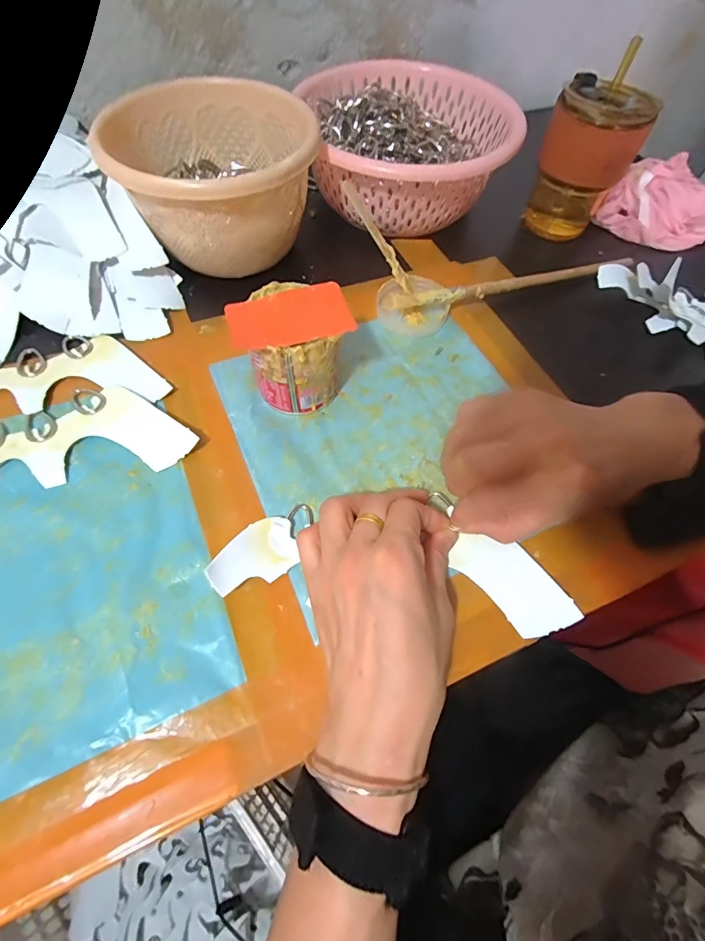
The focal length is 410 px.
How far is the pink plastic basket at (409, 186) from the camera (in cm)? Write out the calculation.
Edge pixels: (293, 93), (526, 131)
Physical size ≈ 25.2 cm
Size in pixels = √((526 - 293)² + (131 - 93)²) = 236 px
Depth = focal length × physical size / size in pixels = 410 × 25.2 / 236 = 43.8 cm
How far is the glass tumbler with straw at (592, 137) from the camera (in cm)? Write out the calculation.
Edge pixels: (641, 38), (527, 229)
Physical size ≈ 22.1 cm
Size in pixels = √((641 - 527)² + (229 - 38)²) = 222 px
Depth = focal length × physical size / size in pixels = 410 × 22.1 / 222 = 40.8 cm
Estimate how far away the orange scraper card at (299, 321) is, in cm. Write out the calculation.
Edge pixels: (229, 330), (348, 305)
Physical size ≈ 8.0 cm
Size in pixels = √((348 - 229)² + (330 - 305)²) = 122 px
Depth = focal length × physical size / size in pixels = 410 × 8.0 / 122 = 26.9 cm
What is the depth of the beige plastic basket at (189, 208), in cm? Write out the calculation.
Edge pixels: (89, 148), (320, 148)
Physical size ≈ 20.9 cm
Size in pixels = 320 - 89 = 231 px
Depth = focal length × physical size / size in pixels = 410 × 20.9 / 231 = 37.1 cm
